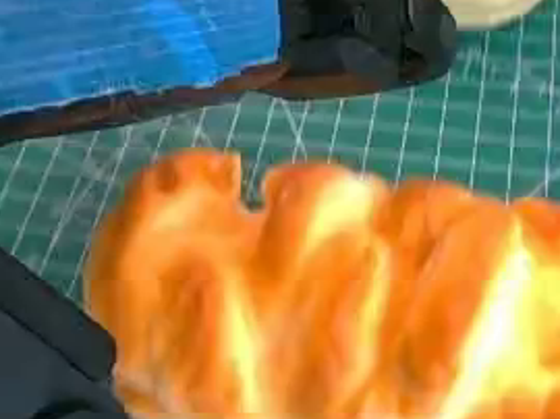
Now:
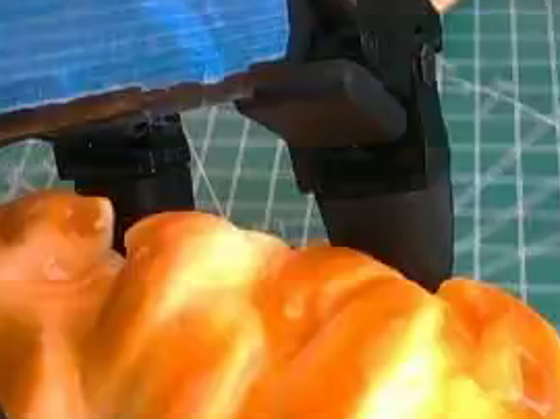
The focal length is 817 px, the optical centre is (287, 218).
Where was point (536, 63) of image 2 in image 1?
out of view
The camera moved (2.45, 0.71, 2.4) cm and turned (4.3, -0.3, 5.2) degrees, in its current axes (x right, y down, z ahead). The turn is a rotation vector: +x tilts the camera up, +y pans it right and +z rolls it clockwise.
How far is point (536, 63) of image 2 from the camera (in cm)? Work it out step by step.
In image 1: out of view, so can't triangulate
Estimated depth ~ 21.1 cm
